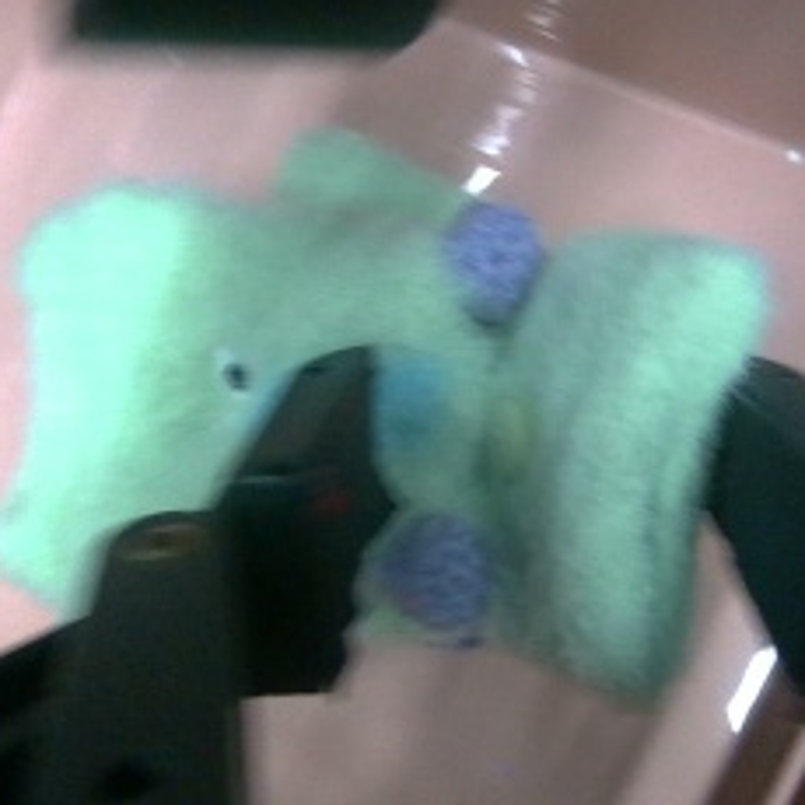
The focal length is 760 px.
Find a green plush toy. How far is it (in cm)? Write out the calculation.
Pixel: (561, 351)
Opposite edges: (33, 342), (704, 449)
Span in pixels = sqrt((704 - 33)^2 + (449 - 342)^2) = 679 px
True span ≈ 8.8 cm
Distance from the camera = focal length * true span / span in pixels = 760 * 8.8 / 679 = 9.8 cm
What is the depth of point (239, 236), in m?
0.101
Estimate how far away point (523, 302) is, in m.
0.099
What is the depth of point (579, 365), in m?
0.089
